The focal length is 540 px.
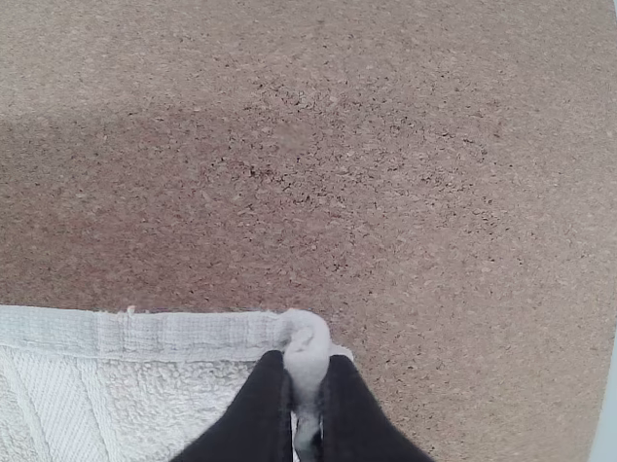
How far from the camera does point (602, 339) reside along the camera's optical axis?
0.525ft

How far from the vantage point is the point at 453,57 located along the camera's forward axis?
15.8cm

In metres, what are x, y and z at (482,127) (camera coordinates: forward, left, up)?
(0.158, -0.054, 0.033)

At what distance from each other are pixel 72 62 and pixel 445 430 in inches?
6.59

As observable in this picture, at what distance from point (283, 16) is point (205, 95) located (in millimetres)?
35

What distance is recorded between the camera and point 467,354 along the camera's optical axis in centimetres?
15.5

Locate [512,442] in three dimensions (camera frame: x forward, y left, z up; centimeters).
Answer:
(15.6, -6.9, -7.1)

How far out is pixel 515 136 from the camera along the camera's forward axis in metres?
0.159

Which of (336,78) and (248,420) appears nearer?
(248,420)

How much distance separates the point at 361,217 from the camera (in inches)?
6.06

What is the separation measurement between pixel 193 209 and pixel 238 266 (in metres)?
0.021

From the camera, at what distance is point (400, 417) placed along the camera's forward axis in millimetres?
153

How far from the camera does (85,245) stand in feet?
0.485

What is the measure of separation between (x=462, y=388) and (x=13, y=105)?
6.79 inches

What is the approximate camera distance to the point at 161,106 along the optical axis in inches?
5.93

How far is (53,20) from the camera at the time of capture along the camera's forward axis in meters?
0.149

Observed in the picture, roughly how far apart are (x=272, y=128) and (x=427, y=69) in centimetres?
5.2

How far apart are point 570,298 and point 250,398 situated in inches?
5.12

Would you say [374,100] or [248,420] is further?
[374,100]

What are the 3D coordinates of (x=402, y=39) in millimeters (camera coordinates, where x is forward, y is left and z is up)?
(157, -29, 61)

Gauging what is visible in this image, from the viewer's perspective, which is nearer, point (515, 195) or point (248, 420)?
point (248, 420)
